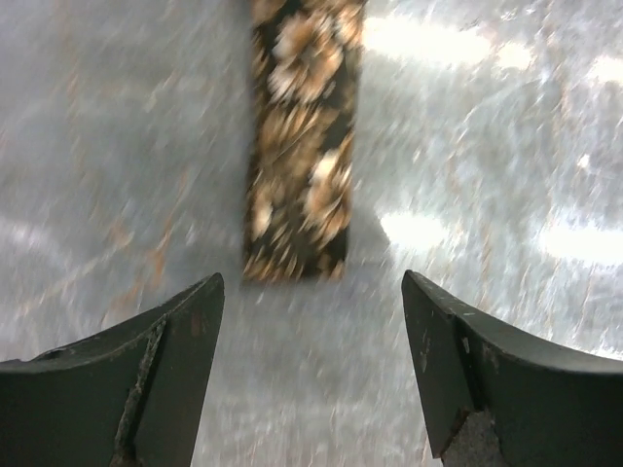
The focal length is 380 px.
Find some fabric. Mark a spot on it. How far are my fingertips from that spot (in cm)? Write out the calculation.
Where the fingertips would meet: pixel (312, 282), depth: about 14.9 cm
Fabric: pixel (306, 39), depth: about 12.5 cm
Ahead = object depth - fingertip depth = 12.5 - 14.9 = -2.4 cm
Right of the fingertips: about -0.2 cm
Down from the fingertips: about -8.3 cm
Total distance = sqrt(ahead^2 + right^2 + down^2) = sqrt((-2.4)^2 + (-0.2)^2 + (-8.3)^2) = 8.6 cm
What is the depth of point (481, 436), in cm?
8.0
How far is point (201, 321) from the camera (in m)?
0.12
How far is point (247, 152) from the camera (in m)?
0.14
